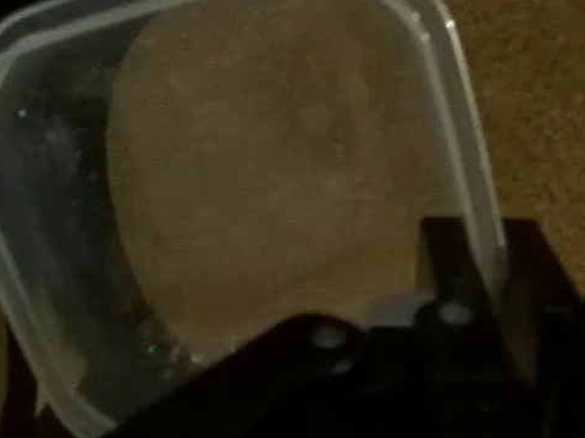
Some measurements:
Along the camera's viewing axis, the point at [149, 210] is 20 centimeters out.
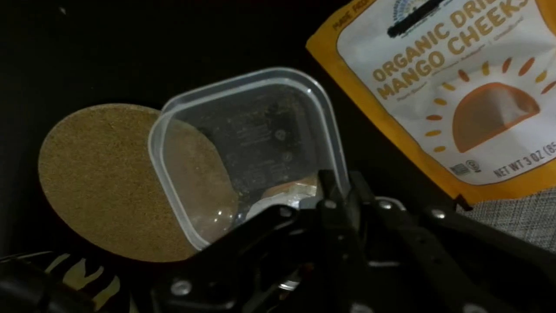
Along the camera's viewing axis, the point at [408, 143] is 26 centimeters out.
